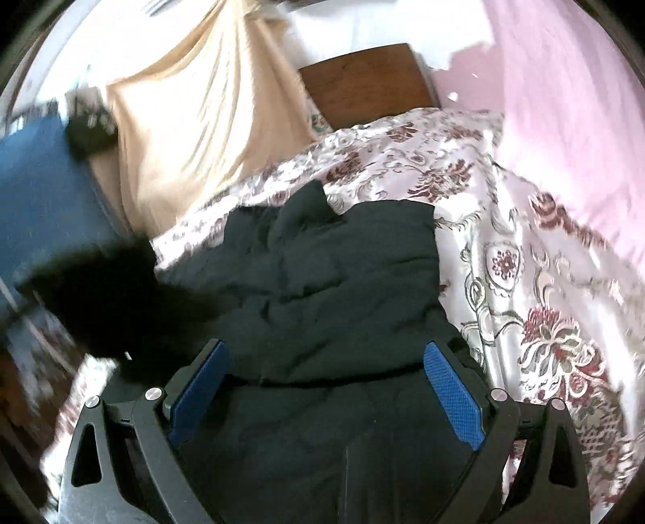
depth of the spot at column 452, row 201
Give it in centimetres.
35.6cm
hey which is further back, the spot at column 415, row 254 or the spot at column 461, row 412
the spot at column 415, row 254
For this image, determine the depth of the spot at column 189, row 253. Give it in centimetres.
53.2cm
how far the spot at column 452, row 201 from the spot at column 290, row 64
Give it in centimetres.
143.1cm
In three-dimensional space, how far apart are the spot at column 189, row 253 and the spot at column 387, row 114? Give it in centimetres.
131.2cm
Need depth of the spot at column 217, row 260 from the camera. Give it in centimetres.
42.6cm
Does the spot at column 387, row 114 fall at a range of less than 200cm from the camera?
yes
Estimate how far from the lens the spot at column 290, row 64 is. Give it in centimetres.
110.0cm
